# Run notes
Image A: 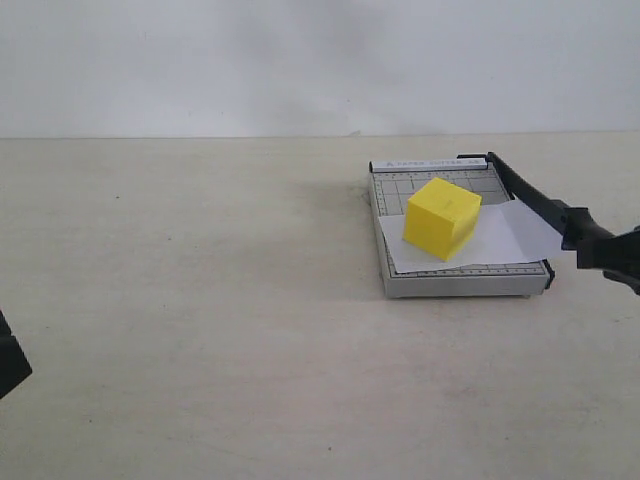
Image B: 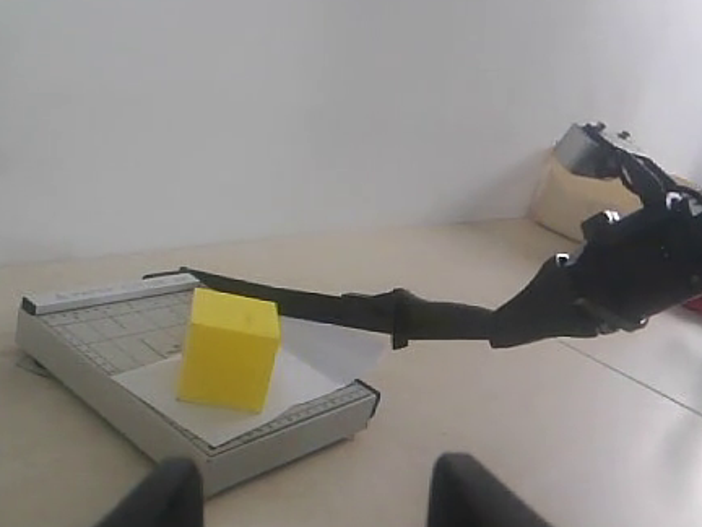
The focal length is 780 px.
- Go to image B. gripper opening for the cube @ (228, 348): 6.3 centimeters
